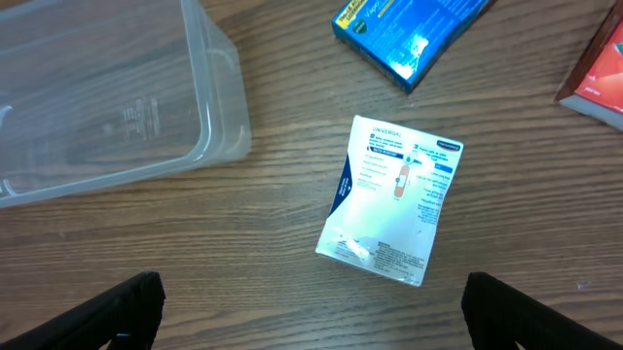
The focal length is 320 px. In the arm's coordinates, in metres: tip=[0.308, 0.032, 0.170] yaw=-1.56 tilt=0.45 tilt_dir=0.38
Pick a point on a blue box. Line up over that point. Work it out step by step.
Blue box: at (401, 32)
Where the gripper would land: (341, 218)
Gap right in the image ≈ 0.042 m
Gap up in the image ≈ 0.139 m
Image right, in the arm's axes = (cos(yaw), sin(yaw)) = (cos(-1.56), sin(-1.56)) = (0.011, -1.000)
Image up, in the arm's axes = (-sin(yaw), cos(yaw)) = (1.000, 0.011)
Move = gap right · image right + gap up · image up = 0.042 · (0.011, -1.000) + 0.139 · (1.000, 0.011) = (0.139, -0.040) m
New position = tip + move = (0.308, 0.032) + (0.139, -0.040) = (0.447, -0.008) m
Distance to move = √(0.139² + (-0.040)²) = 0.145 m
Lined up to begin with (within 0.02 m)? 0.145 ≥ 0.02, so no
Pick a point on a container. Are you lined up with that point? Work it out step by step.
Container: at (124, 112)
Where the gripper would land: (341, 218)
Gap right in the image ≈ -0.222 m
Gap up in the image ≈ 0.092 m
Image right, in the arm's axes = (cos(yaw), sin(yaw)) = (cos(-1.56), sin(-1.56)) = (0.011, -1.000)
Image up, in the arm's axes = (-sin(yaw), cos(yaw)) = (1.000, 0.011)
Move = gap right · image right + gap up · image up = -0.222 · (0.011, -1.000) + 0.092 · (1.000, 0.011) = (0.090, 0.223) m
New position = tip + move = (0.308, 0.032) + (0.090, 0.223) = (0.398, 0.255) m
Distance to move = √(0.090² + 0.223²) = 0.240 m
Lined up (within 0.02 m)? 0.240 ≥ 0.02, so no
